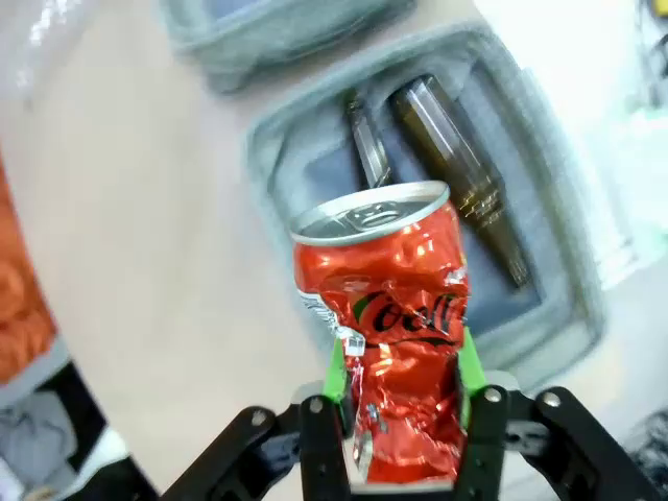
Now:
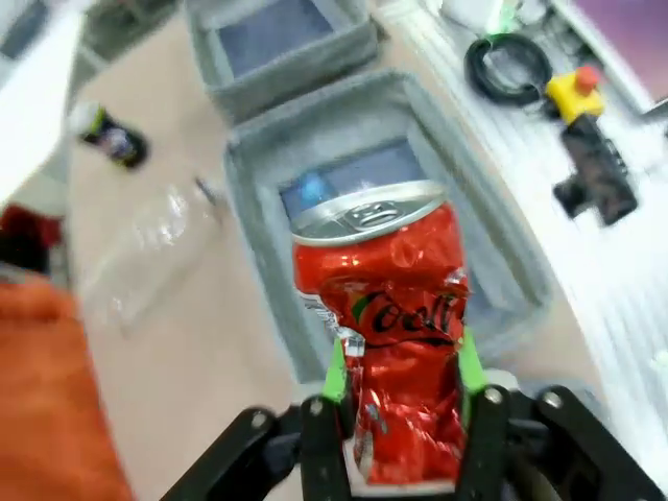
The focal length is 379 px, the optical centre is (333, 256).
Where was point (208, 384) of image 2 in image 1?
[99, 111]
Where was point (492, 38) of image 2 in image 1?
out of view
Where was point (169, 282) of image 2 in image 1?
[69, 33]
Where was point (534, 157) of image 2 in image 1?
out of view
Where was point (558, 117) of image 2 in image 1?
out of view
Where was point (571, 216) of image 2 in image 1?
out of view
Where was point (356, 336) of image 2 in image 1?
moved
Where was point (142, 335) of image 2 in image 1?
[42, 91]
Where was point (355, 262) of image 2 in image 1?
moved
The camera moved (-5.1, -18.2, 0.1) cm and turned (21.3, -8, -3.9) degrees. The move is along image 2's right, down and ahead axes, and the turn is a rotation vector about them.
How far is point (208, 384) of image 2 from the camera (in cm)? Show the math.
Same point in image 1: (99, 111)
Lens distortion: too large to triangulate
Depth by eye ≈ 40.3 cm
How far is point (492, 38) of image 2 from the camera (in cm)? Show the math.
Same point in image 1: out of view, so can't triangulate
Depth by eye ≈ 53.2 cm
